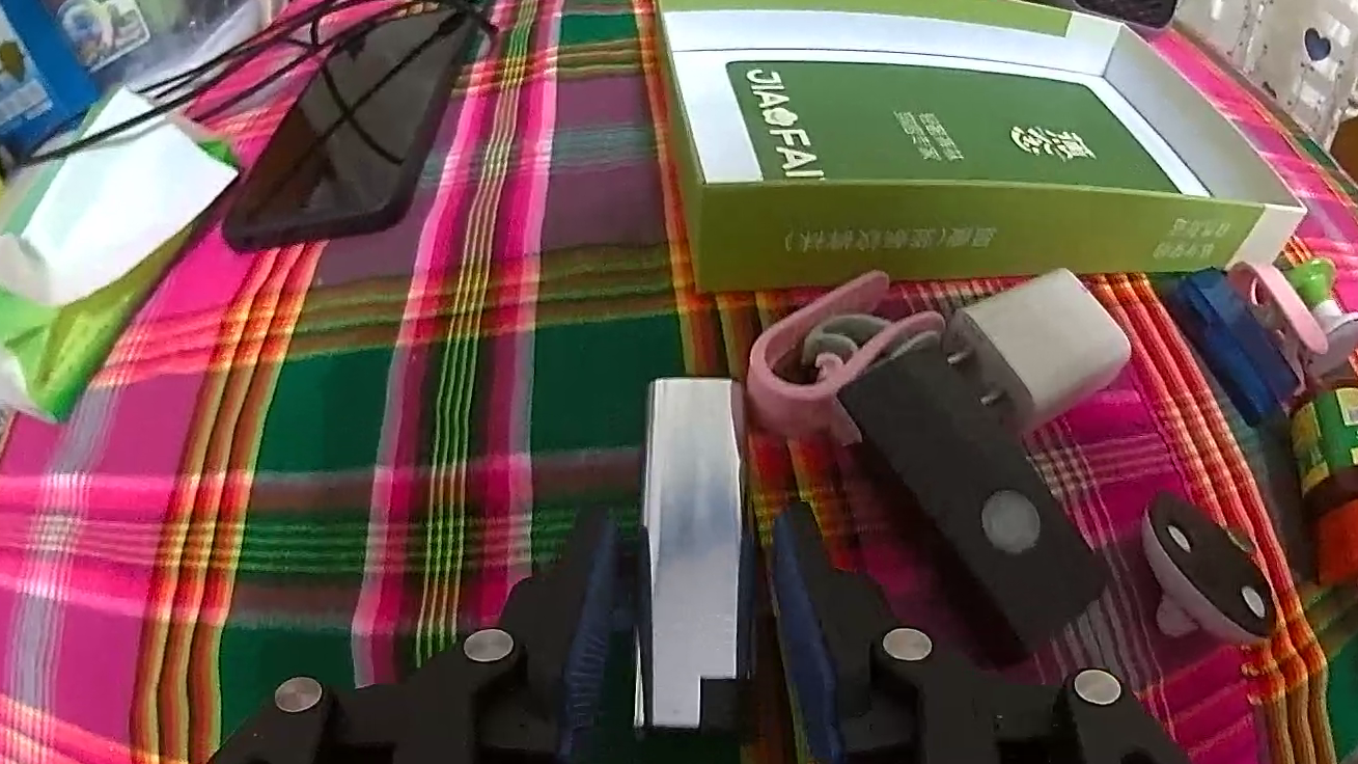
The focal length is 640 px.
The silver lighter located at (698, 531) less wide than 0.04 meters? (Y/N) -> Y
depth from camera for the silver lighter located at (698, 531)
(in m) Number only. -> 0.113
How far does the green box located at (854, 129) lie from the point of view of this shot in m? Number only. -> 0.212
